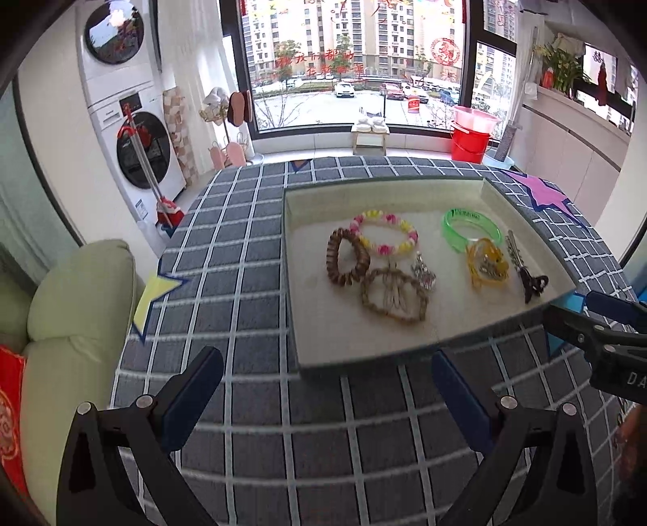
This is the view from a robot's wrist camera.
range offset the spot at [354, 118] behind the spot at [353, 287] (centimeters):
149.3
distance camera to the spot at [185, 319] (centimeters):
20.4
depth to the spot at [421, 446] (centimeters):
12.8
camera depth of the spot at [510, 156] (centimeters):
156.5
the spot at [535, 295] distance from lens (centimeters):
19.4
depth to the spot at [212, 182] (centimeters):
37.7
